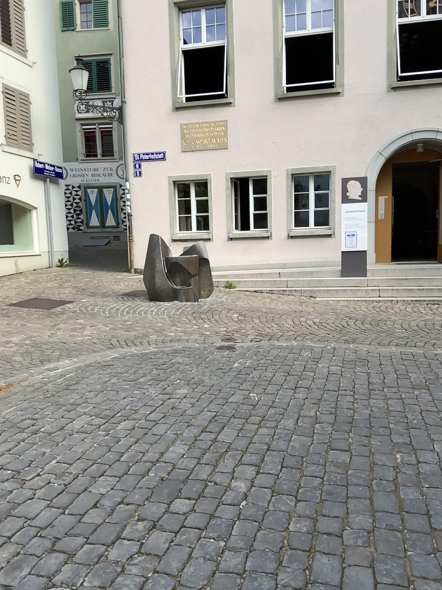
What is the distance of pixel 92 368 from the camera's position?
4887 millimetres

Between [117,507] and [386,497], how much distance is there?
1.35m

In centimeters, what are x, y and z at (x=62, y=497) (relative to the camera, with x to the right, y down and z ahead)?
(-83, 106, 253)

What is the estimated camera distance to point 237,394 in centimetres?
413

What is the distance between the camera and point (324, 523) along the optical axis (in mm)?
2268

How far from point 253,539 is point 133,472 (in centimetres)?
89

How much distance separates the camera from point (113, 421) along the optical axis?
3.51 metres

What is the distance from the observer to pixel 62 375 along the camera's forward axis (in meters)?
4.65

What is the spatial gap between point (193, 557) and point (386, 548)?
0.83m

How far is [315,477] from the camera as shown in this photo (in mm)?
2682

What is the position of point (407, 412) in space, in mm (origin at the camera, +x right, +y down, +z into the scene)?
(1363, 875, 3596)

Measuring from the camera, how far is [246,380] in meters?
4.53

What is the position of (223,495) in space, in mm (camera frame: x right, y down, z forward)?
(7, 1037, 2512)

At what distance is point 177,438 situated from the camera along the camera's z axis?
3.23 metres

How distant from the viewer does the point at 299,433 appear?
3.27 metres

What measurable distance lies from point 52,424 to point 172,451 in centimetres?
100
